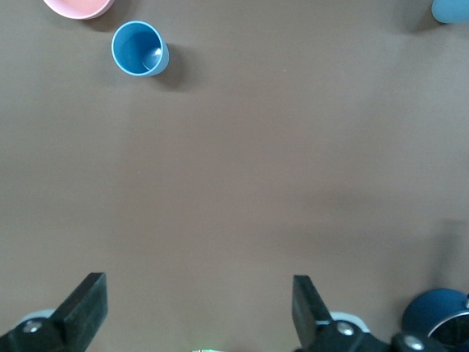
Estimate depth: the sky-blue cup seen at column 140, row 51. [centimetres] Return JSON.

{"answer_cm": 56.6}

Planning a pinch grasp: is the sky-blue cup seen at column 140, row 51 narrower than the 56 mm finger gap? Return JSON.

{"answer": false}

